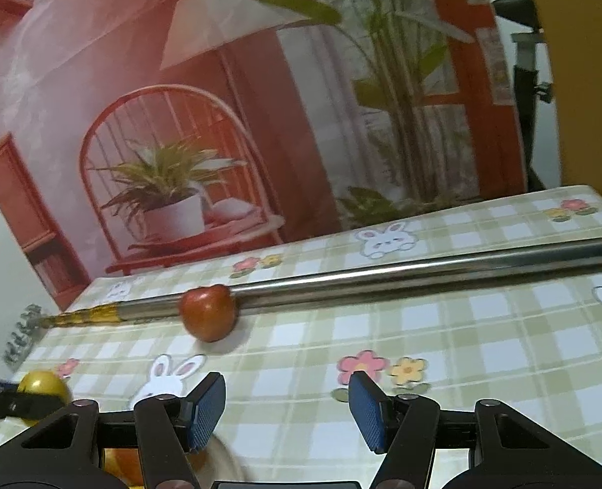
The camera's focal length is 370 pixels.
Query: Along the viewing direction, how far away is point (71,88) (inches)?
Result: 25.2 in
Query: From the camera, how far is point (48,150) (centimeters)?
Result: 70.8 cm
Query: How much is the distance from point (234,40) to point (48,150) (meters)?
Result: 0.493 m
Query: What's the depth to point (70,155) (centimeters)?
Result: 71.5 cm
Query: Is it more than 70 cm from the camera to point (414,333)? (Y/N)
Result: N
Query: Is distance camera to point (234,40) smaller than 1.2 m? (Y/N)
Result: Y
